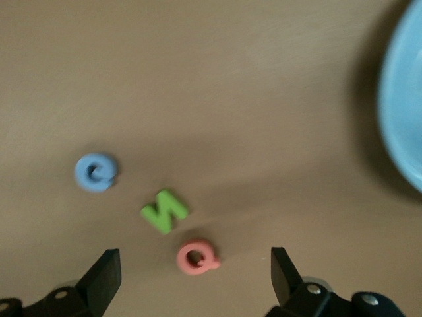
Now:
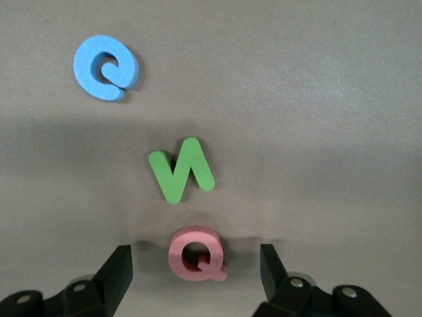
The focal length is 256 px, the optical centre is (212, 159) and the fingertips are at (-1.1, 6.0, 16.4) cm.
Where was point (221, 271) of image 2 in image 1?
[215, 261]
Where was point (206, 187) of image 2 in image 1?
[183, 215]
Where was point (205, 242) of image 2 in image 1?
[198, 248]
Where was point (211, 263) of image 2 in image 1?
[207, 259]
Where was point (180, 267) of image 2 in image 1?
[187, 268]
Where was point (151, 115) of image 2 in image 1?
[135, 187]
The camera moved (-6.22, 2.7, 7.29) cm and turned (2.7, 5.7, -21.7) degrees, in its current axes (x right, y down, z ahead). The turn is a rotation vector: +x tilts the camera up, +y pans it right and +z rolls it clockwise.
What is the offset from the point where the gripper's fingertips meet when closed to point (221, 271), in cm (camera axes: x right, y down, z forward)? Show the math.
In image 1: (215, 261)
Lens distortion: small
Corrected for the turn = (215, 261) rotated by (-2.7, -5.7, 21.7) degrees = (148, 265)
Disparity in x = 148 − 221 = -73 px
Pixels from centre = 148 − 212 = -64 px
Depth = (focal length × move right − pixels from centre × move ahead) / disparity = (256 × (-6.22) − (-64) × 7.29) / (-73) = (-1592.32 − (-466.56)) / (-73) = -1125.76 / (-73) = 15.4 cm
Right of the camera = (x − centre x) × depth / focal length = (221 − 212) × 15.4 / 256 = 0.5 cm
Down from the camera = (y − centre y) × depth / focal length = (271 − 159) × 15.4 / 256 = 6.7 cm
From the fingertips = (right, down, depth) − fingertips = (0.5, 6.7, 15.4) − (-1.1, 6.0, 16.4) = (1.6, 0.7, -1.0) cm
Would the fingertips close on that exact spot? yes
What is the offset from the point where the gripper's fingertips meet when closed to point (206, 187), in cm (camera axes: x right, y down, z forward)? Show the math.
In image 1: (183, 215)
Lens distortion: small
Corrected for the turn = (183, 215) rotated by (-2.7, -5.7, 21.7) degrees = (135, 209)
Disparity in x = 135 − 206 = -71 px
Pixels from centre = 135 − 212 = -77 px
Depth = (focal length × move right − pixels from centre × move ahead) / disparity = (256 × (-6.22) − (-77) × 7.29) / (-71) = (-1592.32 − (-561.33)) / (-71) = -1030.99 / (-71) = 14.5 cm
Right of the camera = (x − centre x) × depth / focal length = (206 − 212) × 14.5 / 256 = -0.3 cm
Down from the camera = (y − centre y) × depth / focal length = (187 − 159) × 14.5 / 256 = 1.6 cm
From the fingertips = (right, down, depth) − fingertips = (-0.3, 1.6, 14.5) − (-1.1, 6.0, 16.4) = (0.8, -4.4, -1.9) cm
Would the fingertips close on that exact spot? no
